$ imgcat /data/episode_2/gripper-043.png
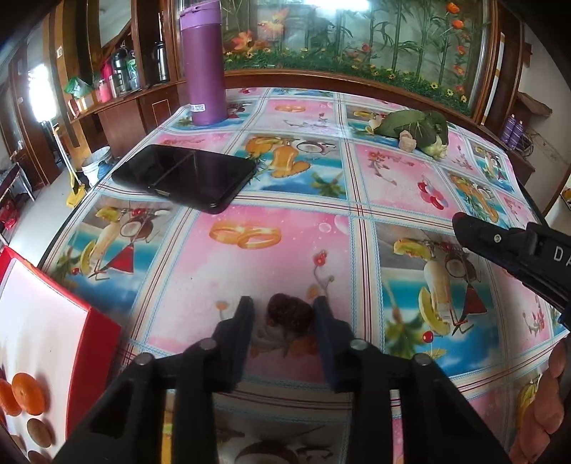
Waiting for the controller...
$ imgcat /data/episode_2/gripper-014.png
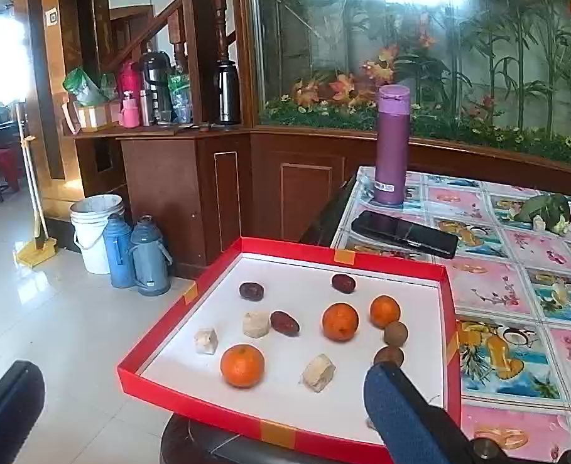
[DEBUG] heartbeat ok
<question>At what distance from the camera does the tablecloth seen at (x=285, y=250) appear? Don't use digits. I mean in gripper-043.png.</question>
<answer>fifteen centimetres</answer>
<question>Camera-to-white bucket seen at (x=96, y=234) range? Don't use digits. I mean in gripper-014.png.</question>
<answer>one hundred seventy-seven centimetres</answer>
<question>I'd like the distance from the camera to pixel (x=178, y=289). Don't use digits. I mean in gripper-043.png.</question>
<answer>thirteen centimetres</answer>
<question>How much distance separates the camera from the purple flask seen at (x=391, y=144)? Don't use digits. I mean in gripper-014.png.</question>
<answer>sixty-nine centimetres</answer>
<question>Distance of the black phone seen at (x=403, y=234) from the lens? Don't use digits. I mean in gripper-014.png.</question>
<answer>fifty-eight centimetres</answer>
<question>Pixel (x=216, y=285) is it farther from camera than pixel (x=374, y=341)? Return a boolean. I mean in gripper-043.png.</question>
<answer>true</answer>
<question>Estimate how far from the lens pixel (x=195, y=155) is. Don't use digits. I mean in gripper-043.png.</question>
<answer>twenty-one centimetres</answer>
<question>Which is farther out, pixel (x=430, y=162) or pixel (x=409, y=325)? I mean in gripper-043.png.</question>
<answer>pixel (x=430, y=162)</answer>
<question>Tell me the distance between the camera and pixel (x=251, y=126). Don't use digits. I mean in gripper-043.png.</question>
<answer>twenty-nine centimetres</answer>
